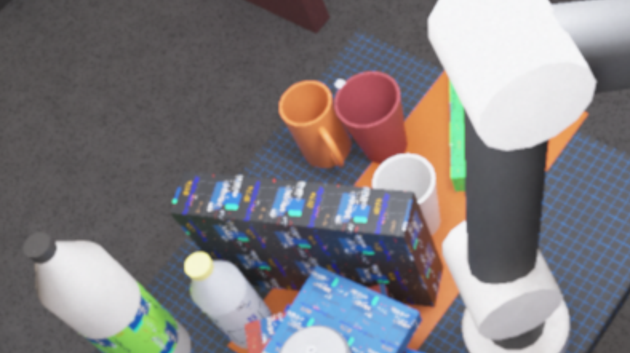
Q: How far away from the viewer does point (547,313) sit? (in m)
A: 1.07
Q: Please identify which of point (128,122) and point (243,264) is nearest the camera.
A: point (243,264)
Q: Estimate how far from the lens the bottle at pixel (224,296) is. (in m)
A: 1.20
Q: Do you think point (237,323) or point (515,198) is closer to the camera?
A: point (515,198)
